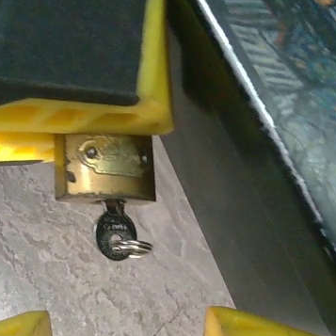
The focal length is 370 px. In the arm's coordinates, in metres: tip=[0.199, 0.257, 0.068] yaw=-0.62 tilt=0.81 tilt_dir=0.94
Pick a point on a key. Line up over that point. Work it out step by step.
Key: pixel (118, 234)
Spot straight below the gripper: (129, 325)
Gap right in the image ≈ -0.002 m
Gap up in the image ≈ 0.021 m
Image right, in the arm's axes = (cos(yaw), sin(yaw)) = (cos(-0.62), sin(-0.62)) = (0.814, -0.581)
Image up, in the arm's axes = (-sin(yaw), cos(yaw)) = (0.581, 0.814)
Move = gap right × image right + gap up × image up = -0.002 × (0.814, -0.581) + 0.021 × (0.581, 0.814) = (0.011, 0.018) m
Goal = tip + move = (0.199, 0.257) + (0.011, 0.018) = (0.210, 0.275) m
Length of the move = √(0.011² + 0.018²) = 0.021 m
Lined up to begin with (within 0.02 m)? 0.021 ≥ 0.02, so no
